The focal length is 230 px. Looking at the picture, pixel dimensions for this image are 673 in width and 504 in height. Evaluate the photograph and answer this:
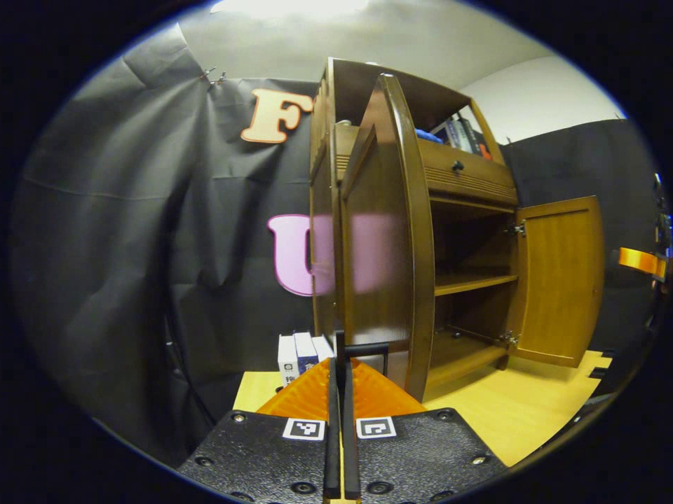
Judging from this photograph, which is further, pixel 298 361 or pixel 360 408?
pixel 298 361

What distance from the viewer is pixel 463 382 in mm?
461

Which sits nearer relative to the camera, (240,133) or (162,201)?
(162,201)

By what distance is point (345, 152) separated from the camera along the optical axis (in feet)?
1.105

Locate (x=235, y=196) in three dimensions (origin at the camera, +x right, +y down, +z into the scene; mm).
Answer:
(-281, -177, 561)

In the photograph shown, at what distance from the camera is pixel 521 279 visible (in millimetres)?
450

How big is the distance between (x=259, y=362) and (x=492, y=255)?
2.627ft

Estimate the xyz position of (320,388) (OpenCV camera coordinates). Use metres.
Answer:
(-0.008, 0.077, 0.092)

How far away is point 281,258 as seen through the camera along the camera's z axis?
646mm

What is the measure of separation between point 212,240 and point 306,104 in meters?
0.667

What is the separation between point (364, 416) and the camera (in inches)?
2.60

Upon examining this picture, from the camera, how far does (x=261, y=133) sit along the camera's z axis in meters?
0.618

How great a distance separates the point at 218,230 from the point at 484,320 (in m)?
0.843

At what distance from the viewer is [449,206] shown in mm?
466

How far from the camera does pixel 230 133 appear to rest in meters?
0.565

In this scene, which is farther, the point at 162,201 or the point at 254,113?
the point at 254,113

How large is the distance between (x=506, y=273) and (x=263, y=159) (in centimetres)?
82.3

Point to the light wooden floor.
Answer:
(521, 413)
